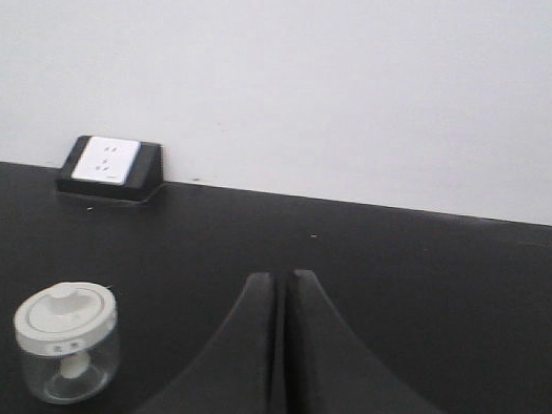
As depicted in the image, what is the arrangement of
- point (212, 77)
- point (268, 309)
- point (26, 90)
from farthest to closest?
point (26, 90)
point (212, 77)
point (268, 309)

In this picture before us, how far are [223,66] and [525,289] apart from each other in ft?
1.730

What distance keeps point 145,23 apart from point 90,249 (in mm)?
353

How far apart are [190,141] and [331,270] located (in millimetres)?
348

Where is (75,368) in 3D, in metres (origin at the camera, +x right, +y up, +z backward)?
(-0.166, -0.133, -0.439)

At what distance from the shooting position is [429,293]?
2.099ft

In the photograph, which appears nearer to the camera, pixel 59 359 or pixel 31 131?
pixel 59 359

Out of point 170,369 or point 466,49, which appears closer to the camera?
point 170,369

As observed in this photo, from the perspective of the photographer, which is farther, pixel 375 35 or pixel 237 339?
pixel 375 35

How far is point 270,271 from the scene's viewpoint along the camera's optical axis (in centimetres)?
65.6

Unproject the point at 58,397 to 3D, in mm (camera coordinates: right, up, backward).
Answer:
(-187, -164, -459)

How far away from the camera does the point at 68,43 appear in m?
0.824

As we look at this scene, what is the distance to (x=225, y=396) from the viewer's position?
7.3 centimetres

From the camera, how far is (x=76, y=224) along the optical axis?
755mm

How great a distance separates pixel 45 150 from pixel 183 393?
0.950 m

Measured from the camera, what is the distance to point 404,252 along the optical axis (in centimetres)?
72.1

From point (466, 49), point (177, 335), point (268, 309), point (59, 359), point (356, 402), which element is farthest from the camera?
point (466, 49)

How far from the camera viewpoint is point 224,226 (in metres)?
0.765

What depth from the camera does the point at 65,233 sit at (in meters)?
0.730

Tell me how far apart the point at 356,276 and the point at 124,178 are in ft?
1.325

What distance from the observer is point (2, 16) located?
2.696 feet

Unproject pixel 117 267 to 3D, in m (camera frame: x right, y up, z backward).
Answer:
(-0.200, -0.076, -0.661)

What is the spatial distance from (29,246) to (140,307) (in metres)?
0.209
